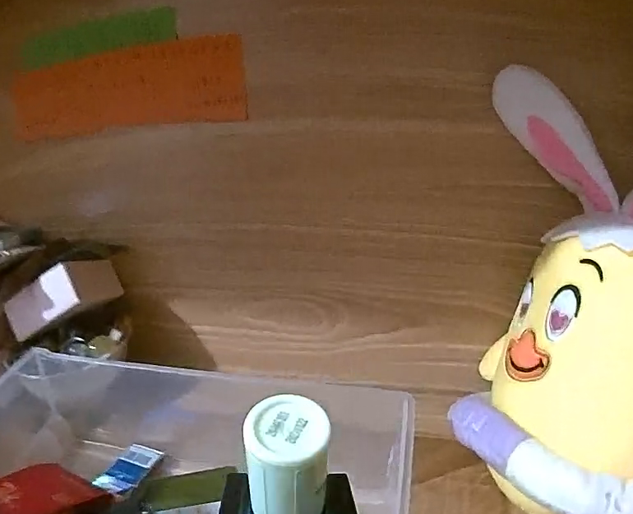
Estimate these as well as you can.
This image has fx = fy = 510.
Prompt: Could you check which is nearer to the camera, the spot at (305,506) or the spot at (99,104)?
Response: the spot at (305,506)

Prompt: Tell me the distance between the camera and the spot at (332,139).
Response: 34.6 centimeters

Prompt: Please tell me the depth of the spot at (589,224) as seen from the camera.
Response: 25.9 centimeters

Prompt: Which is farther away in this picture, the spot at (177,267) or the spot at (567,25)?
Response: the spot at (177,267)

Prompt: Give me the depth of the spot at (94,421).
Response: 31.9 centimeters

